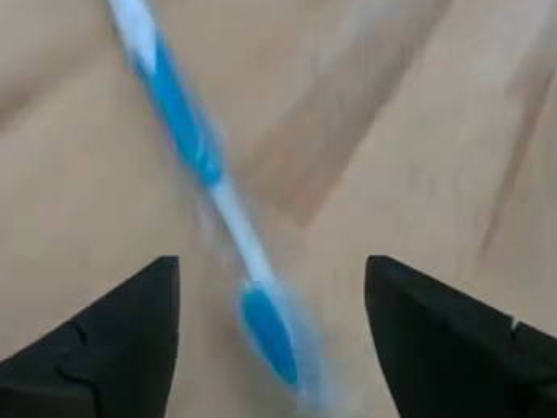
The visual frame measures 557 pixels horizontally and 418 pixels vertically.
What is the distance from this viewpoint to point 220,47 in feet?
0.658

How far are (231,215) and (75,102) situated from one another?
2.78 inches

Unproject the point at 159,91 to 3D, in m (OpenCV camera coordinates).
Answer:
(-0.041, -0.040, 0.174)

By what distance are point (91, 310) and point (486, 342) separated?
0.181 ft

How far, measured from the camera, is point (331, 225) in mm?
161

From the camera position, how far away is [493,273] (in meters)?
0.162

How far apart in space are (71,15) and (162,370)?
0.543 feet

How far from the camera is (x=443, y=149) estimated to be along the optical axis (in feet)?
0.618

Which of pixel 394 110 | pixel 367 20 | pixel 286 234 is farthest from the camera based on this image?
pixel 367 20

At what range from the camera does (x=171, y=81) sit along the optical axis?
17.7cm

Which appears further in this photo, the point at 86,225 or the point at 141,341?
the point at 86,225

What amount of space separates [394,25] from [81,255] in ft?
0.538

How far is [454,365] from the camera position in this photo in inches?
3.04

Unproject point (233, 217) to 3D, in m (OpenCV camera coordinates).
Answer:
(-0.014, 0.002, 0.154)

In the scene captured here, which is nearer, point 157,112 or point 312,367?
point 312,367

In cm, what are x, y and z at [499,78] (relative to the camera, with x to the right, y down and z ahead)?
(8.8, -5.3, 21.7)

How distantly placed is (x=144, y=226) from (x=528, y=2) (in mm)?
215

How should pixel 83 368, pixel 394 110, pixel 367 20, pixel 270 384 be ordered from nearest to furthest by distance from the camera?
pixel 83 368, pixel 270 384, pixel 394 110, pixel 367 20

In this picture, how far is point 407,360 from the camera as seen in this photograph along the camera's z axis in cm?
9.1

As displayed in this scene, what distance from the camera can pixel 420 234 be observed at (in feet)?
0.542

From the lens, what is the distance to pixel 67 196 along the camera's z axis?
0.496ft

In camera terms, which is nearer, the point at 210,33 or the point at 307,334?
the point at 307,334

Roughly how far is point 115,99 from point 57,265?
6.6cm
